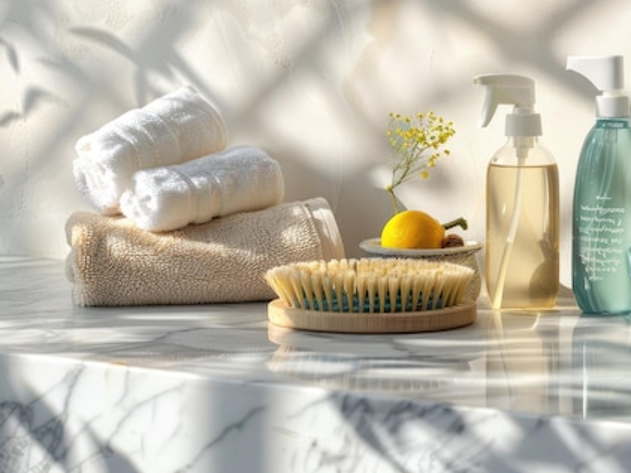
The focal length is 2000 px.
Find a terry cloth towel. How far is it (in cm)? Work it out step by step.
Location: (195, 255)
Opposite edges: (66, 270), (341, 240)
Apparent size = √((341 − 66)² + (270 − 240)²) = 277 px
True size ≈ 23.8 cm
Depth = focal length × true size / apparent size = 2000 × 23.8 / 277 = 171.8 cm
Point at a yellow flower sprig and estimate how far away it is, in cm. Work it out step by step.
Location: (416, 147)
Opposite edges: (392, 204), (432, 113)
Apparent size = √((432 − 392)² + (204 − 113)²) = 99 px
True size ≈ 9.1 cm
Depth = focal length × true size / apparent size = 2000 × 9.1 / 99 = 183.8 cm
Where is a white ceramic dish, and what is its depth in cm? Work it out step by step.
Location: (419, 253)
Opposite edges: (359, 246), (480, 249)
Apparent size = √((480 − 359)² + (249 − 246)²) = 121 px
True size ≈ 10.4 cm
Depth = focal length × true size / apparent size = 2000 × 10.4 / 121 = 171.9 cm
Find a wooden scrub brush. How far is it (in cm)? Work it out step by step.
Location: (371, 295)
Opposite edges: (268, 285), (474, 304)
Apparent size = √((474 − 268)² + (304 − 285)²) = 207 px
True size ≈ 16.3 cm
Depth = focal length × true size / apparent size = 2000 × 16.3 / 207 = 157.5 cm
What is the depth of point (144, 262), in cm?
170.5
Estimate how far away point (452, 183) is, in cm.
181.0
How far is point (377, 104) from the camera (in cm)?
184.2
